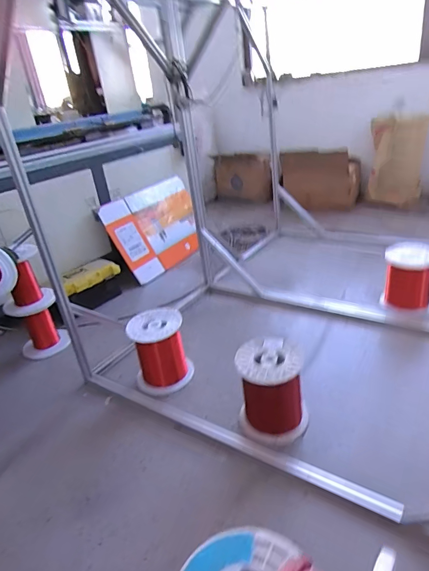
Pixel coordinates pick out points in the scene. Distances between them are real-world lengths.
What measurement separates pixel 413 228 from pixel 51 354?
2327mm

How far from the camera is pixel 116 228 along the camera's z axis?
6.901ft

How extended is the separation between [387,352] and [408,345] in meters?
0.10

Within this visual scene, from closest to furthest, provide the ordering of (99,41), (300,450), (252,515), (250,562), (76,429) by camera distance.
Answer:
(250,562) → (252,515) → (300,450) → (76,429) → (99,41)

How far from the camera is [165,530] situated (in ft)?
3.11

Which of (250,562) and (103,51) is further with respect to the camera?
(103,51)

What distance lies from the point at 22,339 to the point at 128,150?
3.841 feet

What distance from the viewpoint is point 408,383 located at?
4.584 feet

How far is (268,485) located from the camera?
1002mm

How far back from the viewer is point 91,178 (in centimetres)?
200.8

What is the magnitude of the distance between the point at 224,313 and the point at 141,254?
0.61m

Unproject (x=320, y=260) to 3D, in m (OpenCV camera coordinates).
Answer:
(0.627, -0.148, 2.310)

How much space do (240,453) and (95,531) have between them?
411mm

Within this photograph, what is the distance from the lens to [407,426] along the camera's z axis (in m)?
1.22

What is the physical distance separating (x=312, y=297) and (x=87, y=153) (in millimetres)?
1312

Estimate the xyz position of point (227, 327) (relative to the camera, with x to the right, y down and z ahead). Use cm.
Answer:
(6.3, 19.9, 186.5)

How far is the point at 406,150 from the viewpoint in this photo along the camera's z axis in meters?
2.53

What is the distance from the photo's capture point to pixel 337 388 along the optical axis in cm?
135.9

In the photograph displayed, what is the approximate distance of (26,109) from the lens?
1.84 meters

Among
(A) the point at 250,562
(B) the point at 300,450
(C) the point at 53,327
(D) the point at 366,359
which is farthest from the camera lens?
(C) the point at 53,327

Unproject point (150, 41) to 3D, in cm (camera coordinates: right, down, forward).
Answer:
(-23.3, -89.0, 142.5)

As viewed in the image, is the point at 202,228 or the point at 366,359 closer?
the point at 366,359
